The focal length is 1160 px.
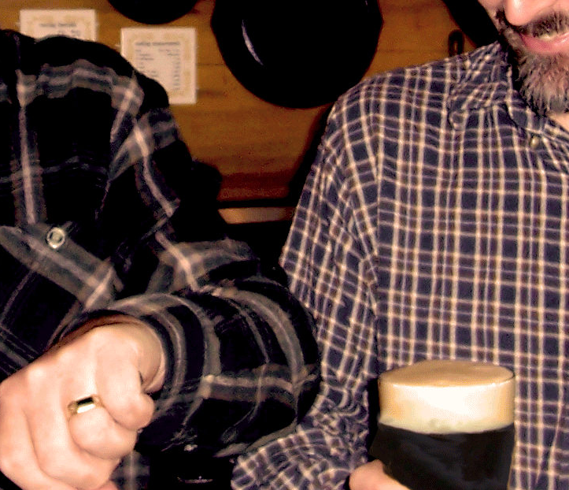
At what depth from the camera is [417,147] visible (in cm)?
149

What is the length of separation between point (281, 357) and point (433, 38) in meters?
1.91

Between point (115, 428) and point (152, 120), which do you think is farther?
point (152, 120)

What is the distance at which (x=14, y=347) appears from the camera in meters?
1.33

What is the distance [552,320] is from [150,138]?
534 millimetres

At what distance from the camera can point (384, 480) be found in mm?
1022

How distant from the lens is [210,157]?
283cm

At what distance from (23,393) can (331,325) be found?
70 centimetres

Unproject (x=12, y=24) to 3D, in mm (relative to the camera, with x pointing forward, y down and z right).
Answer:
(2694, -517, -638)

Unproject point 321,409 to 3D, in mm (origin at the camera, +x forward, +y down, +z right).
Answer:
(1446, 204, 46)

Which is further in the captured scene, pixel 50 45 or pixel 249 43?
pixel 249 43

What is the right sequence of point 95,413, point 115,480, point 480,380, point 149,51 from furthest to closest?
point 149,51 → point 115,480 → point 480,380 → point 95,413

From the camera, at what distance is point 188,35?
9.13 feet

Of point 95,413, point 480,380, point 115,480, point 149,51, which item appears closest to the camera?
point 95,413

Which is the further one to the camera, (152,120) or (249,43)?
(249,43)

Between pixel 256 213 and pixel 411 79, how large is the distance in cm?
122

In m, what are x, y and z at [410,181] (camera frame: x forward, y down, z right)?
(1.49, -0.08, 0.16)

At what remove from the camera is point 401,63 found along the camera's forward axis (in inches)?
114

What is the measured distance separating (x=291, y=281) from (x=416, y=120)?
0.27 metres

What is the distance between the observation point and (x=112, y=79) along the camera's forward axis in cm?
138

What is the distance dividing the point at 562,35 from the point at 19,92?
0.65 m

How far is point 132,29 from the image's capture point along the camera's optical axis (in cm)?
275

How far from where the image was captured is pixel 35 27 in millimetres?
2702
